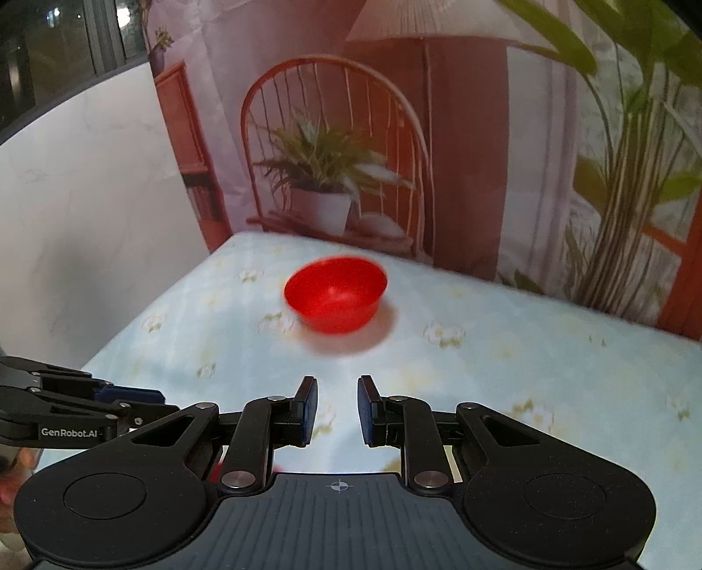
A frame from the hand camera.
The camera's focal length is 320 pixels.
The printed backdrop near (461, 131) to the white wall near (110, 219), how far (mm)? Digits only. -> 1110
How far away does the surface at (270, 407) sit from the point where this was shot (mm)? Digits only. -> 92
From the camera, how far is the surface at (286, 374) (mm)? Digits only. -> 347
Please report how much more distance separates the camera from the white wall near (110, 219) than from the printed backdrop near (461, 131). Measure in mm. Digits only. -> 557
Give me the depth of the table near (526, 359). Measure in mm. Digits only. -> 312
